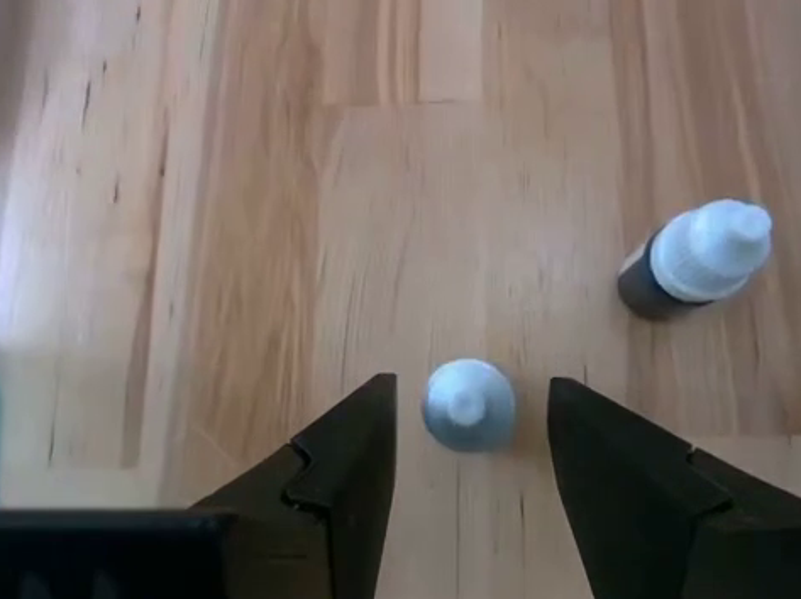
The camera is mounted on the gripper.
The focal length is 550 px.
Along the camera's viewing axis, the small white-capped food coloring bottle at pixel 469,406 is 4 inches out.
